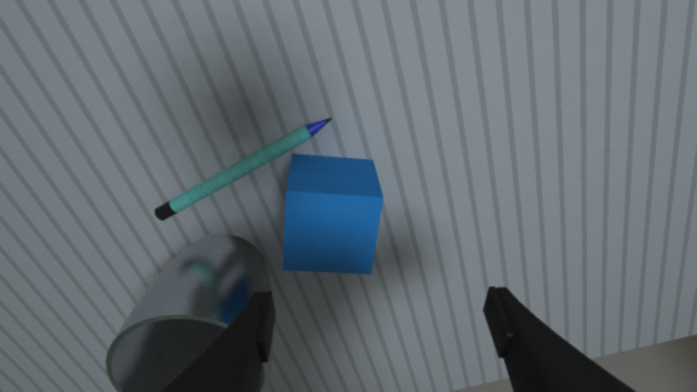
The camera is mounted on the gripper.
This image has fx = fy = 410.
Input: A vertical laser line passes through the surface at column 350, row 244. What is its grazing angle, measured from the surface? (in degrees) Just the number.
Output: 90
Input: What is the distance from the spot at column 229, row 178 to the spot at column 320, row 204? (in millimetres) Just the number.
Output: 79
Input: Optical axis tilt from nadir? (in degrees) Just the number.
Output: 28
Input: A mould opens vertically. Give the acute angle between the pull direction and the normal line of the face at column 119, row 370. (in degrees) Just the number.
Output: 89
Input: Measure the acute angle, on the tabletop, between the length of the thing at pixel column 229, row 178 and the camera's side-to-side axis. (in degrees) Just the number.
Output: 29
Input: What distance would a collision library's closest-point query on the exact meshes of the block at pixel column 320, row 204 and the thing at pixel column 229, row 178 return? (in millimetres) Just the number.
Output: 4
